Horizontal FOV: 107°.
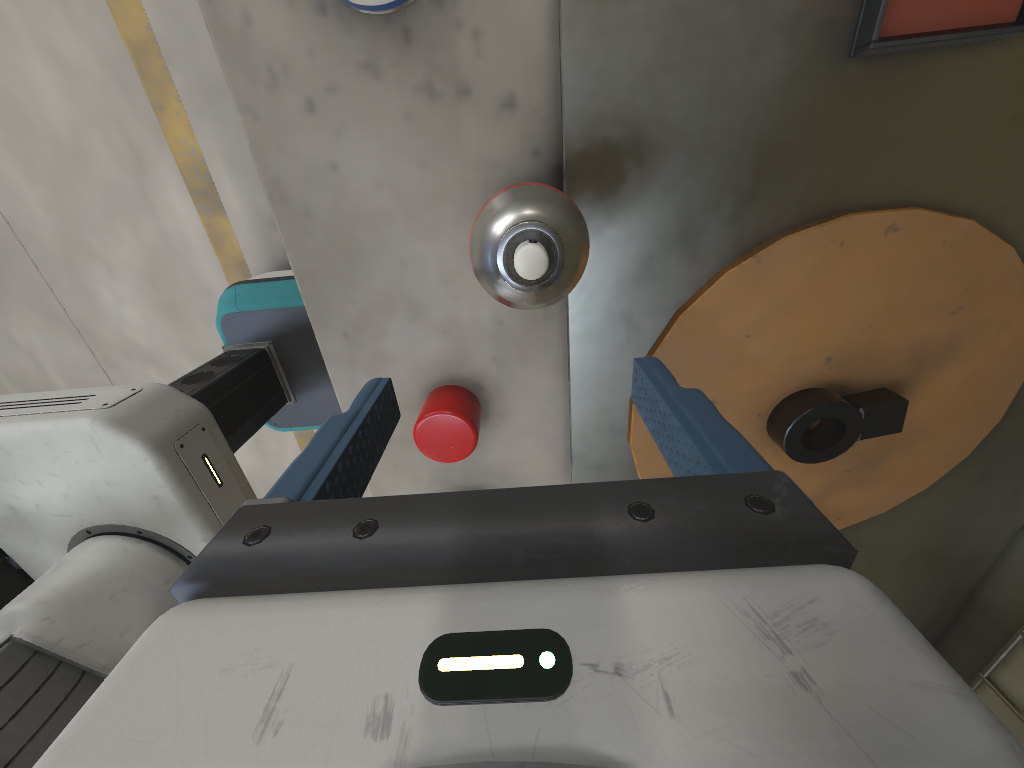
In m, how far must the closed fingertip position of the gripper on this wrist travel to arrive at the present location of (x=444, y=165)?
0.236

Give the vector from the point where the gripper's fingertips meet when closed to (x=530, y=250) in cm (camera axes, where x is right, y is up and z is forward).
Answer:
(0.8, 6.1, 0.5)

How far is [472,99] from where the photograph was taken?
0.288m

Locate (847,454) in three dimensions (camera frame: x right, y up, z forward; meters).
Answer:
(0.363, -0.076, 0.412)

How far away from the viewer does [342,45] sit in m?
0.274

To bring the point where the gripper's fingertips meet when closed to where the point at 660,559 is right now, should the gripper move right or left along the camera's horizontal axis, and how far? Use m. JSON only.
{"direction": "right", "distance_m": 0.023}

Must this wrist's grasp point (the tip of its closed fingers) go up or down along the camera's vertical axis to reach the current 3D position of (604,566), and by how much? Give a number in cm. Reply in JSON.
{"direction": "down", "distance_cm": 2.7}

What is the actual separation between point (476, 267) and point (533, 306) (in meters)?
0.036

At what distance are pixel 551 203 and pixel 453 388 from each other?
24.7 centimetres

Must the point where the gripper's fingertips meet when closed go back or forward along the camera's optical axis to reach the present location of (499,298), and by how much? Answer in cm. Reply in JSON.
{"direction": "forward", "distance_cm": 4.0}

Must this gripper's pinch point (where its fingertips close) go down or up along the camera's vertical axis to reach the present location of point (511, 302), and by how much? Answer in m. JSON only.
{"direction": "up", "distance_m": 0.045}

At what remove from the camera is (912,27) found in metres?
0.250

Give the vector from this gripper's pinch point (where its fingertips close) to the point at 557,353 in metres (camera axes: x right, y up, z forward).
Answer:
(0.046, 0.032, 0.220)

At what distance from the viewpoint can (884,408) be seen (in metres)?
0.350

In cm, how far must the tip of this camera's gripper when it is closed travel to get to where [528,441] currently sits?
27.9

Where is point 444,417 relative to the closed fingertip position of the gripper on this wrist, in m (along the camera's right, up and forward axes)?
(-0.064, -0.030, 0.196)

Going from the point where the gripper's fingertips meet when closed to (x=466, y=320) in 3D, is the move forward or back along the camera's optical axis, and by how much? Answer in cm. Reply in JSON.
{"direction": "forward", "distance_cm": 20.5}

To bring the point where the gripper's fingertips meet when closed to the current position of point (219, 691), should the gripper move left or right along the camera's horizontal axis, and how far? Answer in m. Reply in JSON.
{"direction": "left", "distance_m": 0.037}

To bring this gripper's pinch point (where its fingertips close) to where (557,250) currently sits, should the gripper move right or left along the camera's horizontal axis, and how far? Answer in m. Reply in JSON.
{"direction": "right", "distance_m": 0.021}
